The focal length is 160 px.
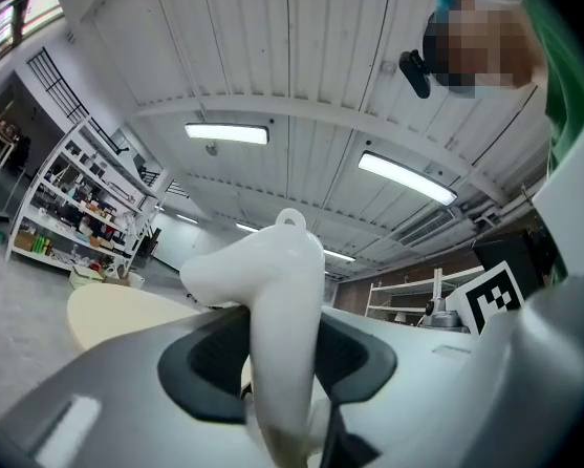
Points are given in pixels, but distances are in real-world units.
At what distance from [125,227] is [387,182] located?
4010 millimetres

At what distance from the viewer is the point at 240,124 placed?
1395 mm

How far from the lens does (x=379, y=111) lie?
120.8 centimetres

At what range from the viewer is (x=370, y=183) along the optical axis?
82.49 inches

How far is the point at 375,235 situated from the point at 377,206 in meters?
0.711

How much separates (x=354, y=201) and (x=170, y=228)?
6.276 metres

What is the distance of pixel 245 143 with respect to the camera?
2.023 metres

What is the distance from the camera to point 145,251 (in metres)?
4.118

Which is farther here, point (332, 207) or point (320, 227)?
point (320, 227)

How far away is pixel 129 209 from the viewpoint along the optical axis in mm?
1897

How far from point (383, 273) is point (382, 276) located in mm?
120

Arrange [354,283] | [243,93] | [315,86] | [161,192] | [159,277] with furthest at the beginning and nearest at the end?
[354,283] > [159,277] > [161,192] > [243,93] > [315,86]

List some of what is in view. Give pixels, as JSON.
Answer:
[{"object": "soap dish", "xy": [280, 301]}]

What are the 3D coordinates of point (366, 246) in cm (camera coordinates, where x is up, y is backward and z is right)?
(-31.8, -397.9, 194.2)

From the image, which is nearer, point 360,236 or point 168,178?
point 168,178

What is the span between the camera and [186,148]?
235.6 cm

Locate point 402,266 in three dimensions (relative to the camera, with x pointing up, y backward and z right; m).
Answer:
(-0.882, -3.933, 3.035)

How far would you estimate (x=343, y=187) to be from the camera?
2358 mm
